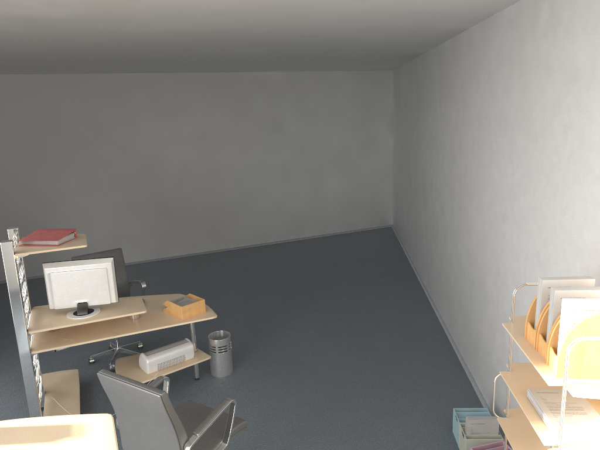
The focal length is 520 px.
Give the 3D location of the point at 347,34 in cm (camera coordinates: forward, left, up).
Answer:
(451, -41, 165)

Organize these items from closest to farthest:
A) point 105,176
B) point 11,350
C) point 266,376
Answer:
1. point 266,376
2. point 11,350
3. point 105,176

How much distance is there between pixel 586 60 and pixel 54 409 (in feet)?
14.1

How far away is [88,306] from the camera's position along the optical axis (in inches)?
164

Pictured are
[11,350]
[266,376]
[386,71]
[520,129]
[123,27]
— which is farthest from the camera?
[386,71]

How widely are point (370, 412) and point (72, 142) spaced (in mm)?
6029

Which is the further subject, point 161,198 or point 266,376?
point 161,198

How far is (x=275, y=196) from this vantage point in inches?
364

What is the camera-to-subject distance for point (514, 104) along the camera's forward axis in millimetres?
3371

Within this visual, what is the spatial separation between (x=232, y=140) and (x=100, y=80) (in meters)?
2.22

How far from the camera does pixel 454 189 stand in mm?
5093

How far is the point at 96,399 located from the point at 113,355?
85 cm

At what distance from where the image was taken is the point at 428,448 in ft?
12.1

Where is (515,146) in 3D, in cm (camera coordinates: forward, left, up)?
(337, -140, 51)

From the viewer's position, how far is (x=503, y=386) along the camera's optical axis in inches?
148

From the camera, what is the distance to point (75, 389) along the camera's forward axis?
440cm

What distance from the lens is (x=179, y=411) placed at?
3289 millimetres

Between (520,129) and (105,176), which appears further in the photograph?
(105,176)

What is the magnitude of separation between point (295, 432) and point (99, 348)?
2.59 metres

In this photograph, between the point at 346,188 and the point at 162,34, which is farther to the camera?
the point at 346,188

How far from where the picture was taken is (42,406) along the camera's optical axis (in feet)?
14.2

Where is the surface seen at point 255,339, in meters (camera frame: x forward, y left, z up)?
(5.54, 0.48, -1.22)

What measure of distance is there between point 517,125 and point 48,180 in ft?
22.3
